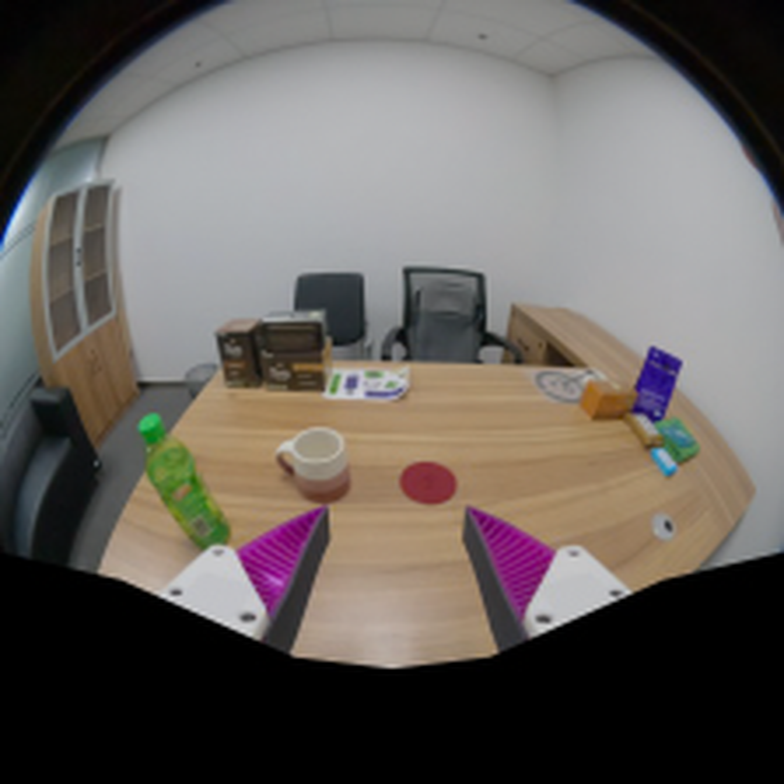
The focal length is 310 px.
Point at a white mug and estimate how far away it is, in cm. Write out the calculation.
Location: (309, 446)
Endpoints: (302, 436), (338, 496)
Span in pixels = √((338 - 302)² + (496 - 436)²) = 70 px
Actual span ≈ 10.2 cm
Distance = focal length × actual span / span in pixels = 310 × 10.2 / 70 = 45.2 cm
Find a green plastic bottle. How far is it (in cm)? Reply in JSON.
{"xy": [169, 467], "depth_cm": 24.8}
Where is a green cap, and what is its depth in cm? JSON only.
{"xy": [152, 425], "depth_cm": 23.3}
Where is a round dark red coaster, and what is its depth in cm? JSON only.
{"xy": [425, 484], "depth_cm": 45.3}
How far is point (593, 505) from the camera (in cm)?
39.8
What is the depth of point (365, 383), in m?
0.713
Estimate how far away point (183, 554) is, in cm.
29.7
